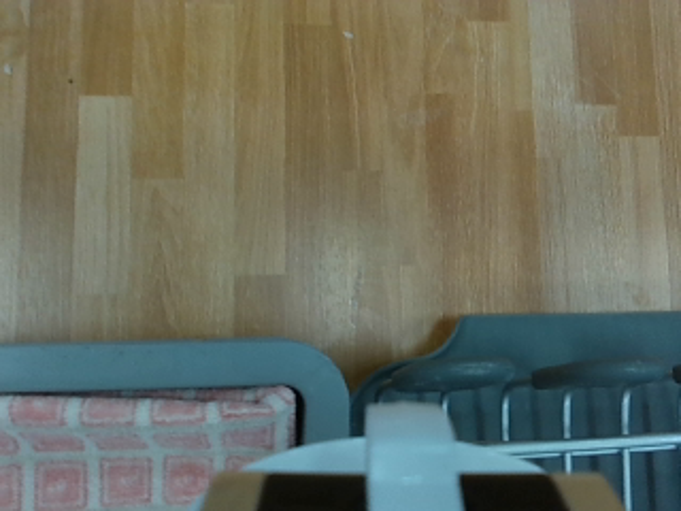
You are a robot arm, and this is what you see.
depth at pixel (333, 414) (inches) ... 9.0
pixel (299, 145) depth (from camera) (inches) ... 14.3
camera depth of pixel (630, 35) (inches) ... 15.9
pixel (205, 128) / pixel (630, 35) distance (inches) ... 10.4
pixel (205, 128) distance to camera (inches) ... 14.0
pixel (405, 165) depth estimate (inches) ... 14.6
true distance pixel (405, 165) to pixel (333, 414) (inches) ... 7.1
